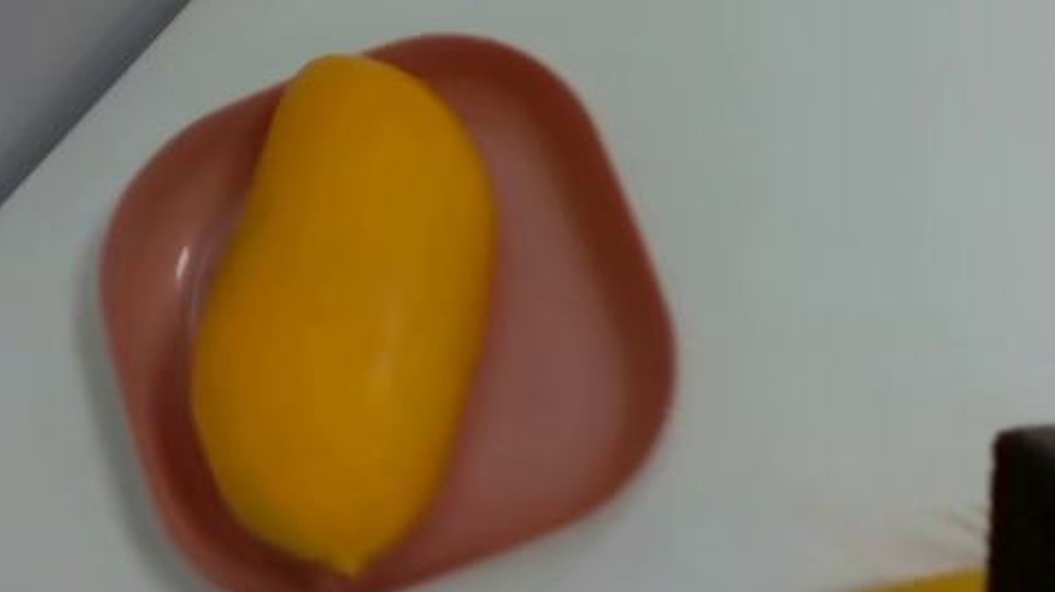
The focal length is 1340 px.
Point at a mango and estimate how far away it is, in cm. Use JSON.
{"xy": [338, 351], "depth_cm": 31.6}
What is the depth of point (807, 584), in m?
0.337
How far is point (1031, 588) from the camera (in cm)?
10.8
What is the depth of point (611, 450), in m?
0.349
